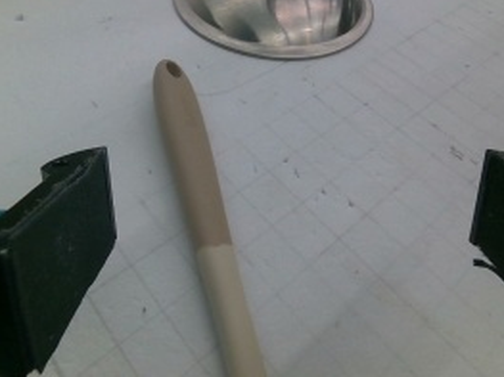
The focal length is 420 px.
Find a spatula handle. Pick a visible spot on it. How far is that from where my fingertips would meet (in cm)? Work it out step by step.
Where the fingertips would meet: at (286, 174), depth ≈ 11.4 cm
Spatula handle: at (202, 203), depth ≈ 18.2 cm
Ahead = object depth - fingertip depth = 18.2 - 11.4 = 6.8 cm
Right of the fingertips ≈ -3.1 cm
Down from the fingertips ≈ 1.7 cm
Distance = sqrt(ahead^2 + right^2 + down^2) = sqrt(6.8^2 + (-3.1)^2 + 1.7^2) = 7.7 cm
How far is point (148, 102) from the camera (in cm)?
23.5
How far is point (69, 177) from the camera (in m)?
0.077
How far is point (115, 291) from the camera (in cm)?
16.6
